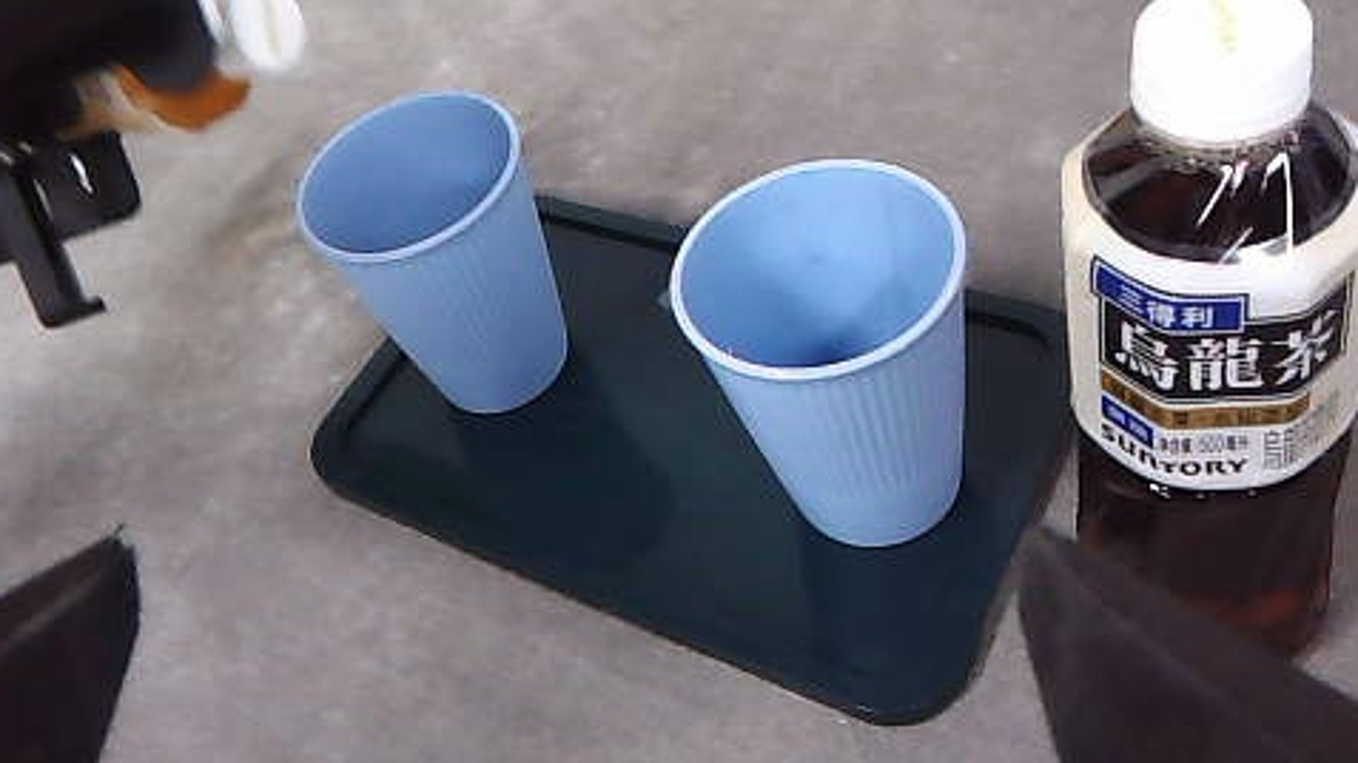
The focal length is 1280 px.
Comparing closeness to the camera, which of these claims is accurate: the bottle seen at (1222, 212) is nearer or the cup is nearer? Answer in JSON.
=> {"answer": "the bottle is nearer"}
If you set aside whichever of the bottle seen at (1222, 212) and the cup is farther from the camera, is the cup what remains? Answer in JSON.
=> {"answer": "no"}
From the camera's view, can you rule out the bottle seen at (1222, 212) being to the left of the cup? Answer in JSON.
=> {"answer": "yes"}
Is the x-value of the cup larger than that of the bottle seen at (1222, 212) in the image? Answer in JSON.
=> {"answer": "no"}
